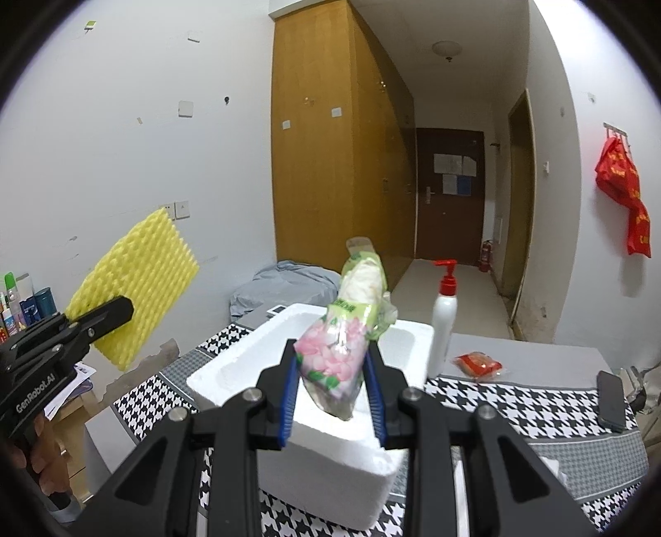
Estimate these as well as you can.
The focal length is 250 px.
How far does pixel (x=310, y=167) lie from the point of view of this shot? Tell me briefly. About 145 cm from the camera.
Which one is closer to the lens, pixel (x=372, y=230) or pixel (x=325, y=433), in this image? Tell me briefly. Pretty sure it's pixel (x=325, y=433).
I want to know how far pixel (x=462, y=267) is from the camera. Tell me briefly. 338 cm or so.
